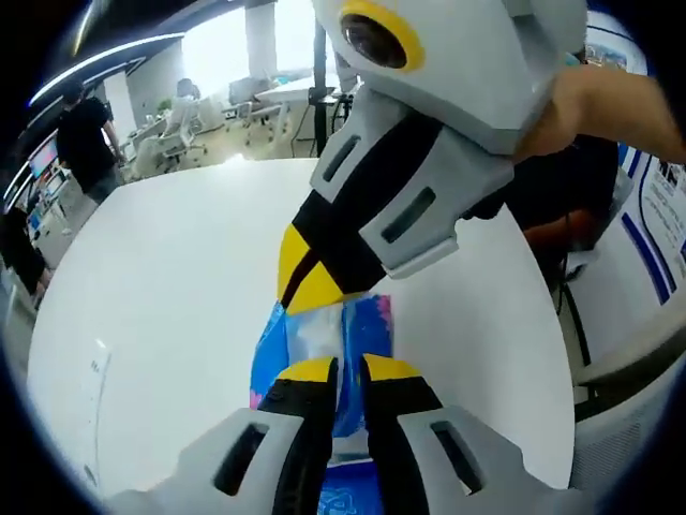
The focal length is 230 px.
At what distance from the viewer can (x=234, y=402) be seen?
14.6cm

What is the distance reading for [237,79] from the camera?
268.2 cm

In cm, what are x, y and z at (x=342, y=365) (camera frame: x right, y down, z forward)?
(-0.5, 5.8, 11.1)

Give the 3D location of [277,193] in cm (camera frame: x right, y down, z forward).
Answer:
(-12.0, -10.0, 34.3)

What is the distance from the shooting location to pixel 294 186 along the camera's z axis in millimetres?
358

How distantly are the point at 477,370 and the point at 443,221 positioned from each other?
0.17m

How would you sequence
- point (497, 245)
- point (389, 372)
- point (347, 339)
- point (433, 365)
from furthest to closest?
1. point (497, 245)
2. point (433, 365)
3. point (347, 339)
4. point (389, 372)

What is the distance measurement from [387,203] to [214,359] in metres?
0.20

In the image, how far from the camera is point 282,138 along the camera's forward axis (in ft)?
8.33

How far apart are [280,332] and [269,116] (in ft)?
10.62

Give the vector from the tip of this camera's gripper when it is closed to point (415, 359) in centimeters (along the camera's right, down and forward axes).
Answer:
(5.9, 4.1, 5.5)

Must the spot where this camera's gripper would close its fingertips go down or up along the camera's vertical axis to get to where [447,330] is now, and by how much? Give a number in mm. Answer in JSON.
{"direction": "down", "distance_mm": 22}

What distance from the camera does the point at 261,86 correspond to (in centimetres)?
260.9

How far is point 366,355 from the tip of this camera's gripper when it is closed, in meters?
0.02

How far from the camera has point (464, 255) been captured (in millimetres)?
261

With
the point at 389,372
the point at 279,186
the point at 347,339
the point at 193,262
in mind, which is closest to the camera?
the point at 389,372

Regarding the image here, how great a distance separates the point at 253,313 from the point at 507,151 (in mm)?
231

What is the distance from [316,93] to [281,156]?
76.57 inches

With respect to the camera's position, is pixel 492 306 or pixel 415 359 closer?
pixel 415 359

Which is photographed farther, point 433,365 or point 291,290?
point 433,365

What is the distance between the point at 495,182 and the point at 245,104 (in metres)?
3.19

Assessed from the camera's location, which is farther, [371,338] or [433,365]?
[433,365]

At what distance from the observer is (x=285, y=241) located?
120 mm

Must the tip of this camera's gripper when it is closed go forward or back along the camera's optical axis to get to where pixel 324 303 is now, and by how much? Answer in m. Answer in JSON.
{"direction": "back", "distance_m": 0.020}

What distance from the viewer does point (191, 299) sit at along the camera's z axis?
211 millimetres

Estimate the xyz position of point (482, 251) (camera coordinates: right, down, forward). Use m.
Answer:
(0.176, -0.006, 0.266)

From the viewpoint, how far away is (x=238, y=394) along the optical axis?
0.500ft
